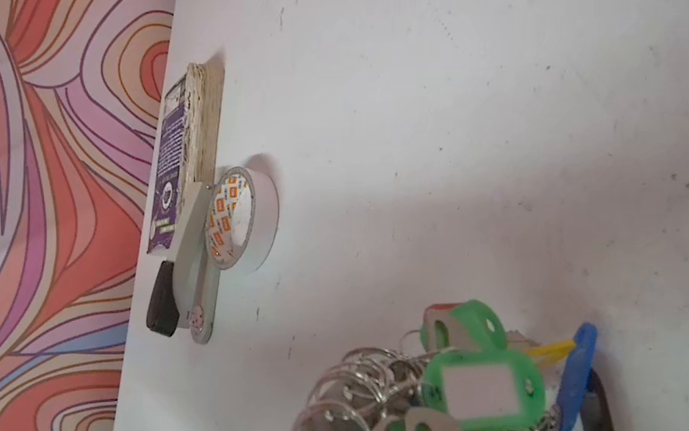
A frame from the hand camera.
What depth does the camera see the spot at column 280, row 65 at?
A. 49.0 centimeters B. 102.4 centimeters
A.
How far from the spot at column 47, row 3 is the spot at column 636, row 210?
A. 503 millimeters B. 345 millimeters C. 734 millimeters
C.
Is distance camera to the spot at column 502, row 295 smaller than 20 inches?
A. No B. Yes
B.
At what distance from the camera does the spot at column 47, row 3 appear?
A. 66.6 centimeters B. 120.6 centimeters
A.
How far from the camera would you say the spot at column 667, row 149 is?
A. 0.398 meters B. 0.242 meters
B.
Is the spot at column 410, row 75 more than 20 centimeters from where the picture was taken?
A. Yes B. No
A.
